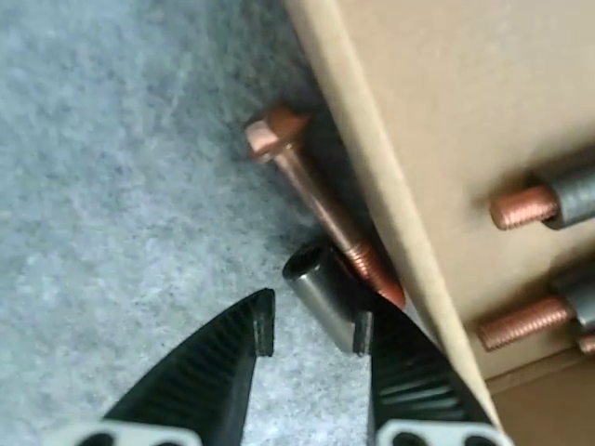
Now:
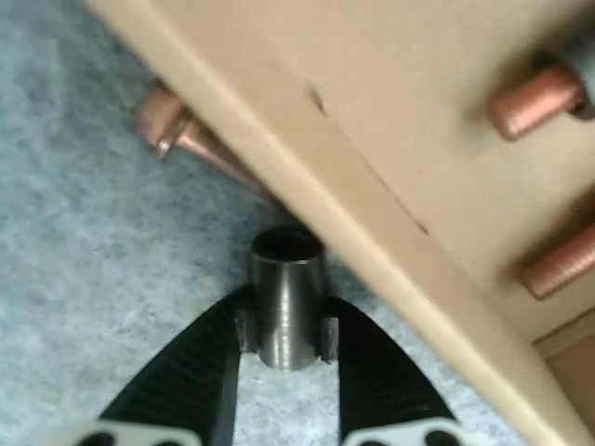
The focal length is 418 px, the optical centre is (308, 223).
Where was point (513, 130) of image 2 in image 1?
[506, 222]
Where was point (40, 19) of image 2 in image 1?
[184, 37]
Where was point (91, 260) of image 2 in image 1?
[139, 235]
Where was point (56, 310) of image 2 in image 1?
[85, 270]
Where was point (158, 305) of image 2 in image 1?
[180, 288]
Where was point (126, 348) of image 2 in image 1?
[134, 320]
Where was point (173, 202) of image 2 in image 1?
[230, 205]
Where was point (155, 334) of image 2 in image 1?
[167, 312]
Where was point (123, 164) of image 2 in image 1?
[203, 164]
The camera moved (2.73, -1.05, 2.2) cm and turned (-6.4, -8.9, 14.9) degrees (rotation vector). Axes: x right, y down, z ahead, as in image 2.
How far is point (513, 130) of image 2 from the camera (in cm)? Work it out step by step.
Same point in image 1: (506, 222)
Lens distortion: small
Corrected for the turn = (506, 222) rotated by (6.4, 8.9, -14.9) degrees = (581, 108)
Disparity in x = 581 - 513 = 68 px
Pixels from centre = 581 - 308 = 273 px
Depth = (focal length * move right - pixels from centre * move ahead) / disparity = (418 * 2.73 - 273 * 2.2) / 68 = (1141.14 - 600.6) / 68 = 540.54 / 68 = 7.9 cm
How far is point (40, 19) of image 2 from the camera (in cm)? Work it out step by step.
Same point in image 1: (184, 37)
Lens distortion: small
Corrected for the turn = (184, 37) rotated by (6.4, 8.9, -14.9) degrees = (197, 19)
Disparity in x = 197 - 40 = 157 px
Pixels from centre = 197 - 308 = -111 px
Depth = (focal length * move right - pixels from centre * move ahead) / disparity = (418 * 2.73 - (-111) * 2.2) / 157 = (1141.14 - (-244.2)) / 157 = 1385.34 / 157 = 8.8 cm
